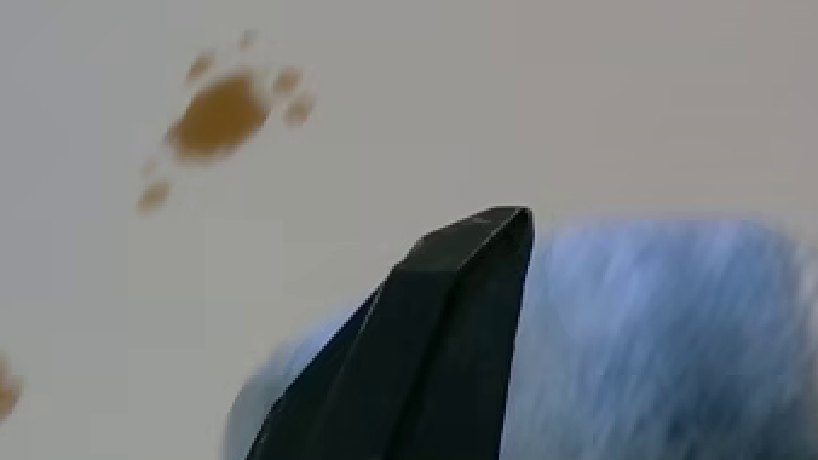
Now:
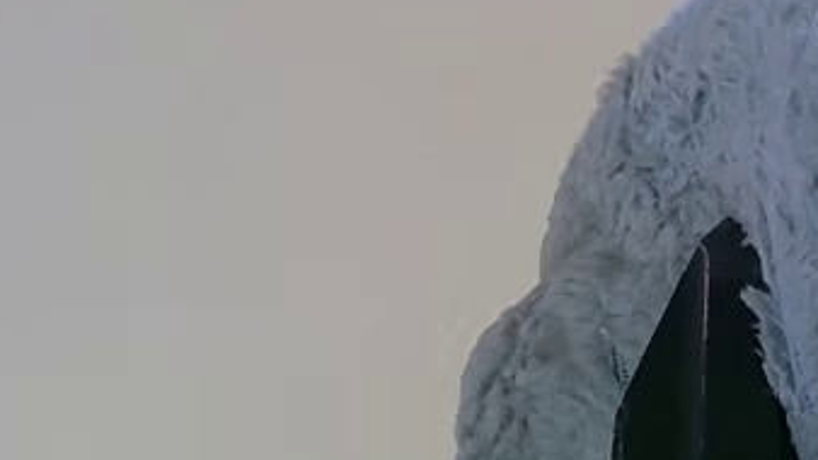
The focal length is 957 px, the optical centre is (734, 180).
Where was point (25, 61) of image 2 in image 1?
out of view
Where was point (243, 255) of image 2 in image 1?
out of view
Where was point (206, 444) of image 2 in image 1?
out of view
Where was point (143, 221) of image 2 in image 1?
out of view
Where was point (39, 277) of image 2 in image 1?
out of view
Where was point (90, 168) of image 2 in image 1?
out of view
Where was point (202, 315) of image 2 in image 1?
out of view
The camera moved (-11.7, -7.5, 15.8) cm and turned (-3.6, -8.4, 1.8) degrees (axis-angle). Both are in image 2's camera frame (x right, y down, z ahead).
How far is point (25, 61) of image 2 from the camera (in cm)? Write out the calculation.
Match in image 1: out of view, so can't triangulate
Depth ≈ 31.6 cm
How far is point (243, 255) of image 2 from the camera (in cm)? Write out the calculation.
Match in image 1: out of view, so can't triangulate
Depth ≈ 21.6 cm
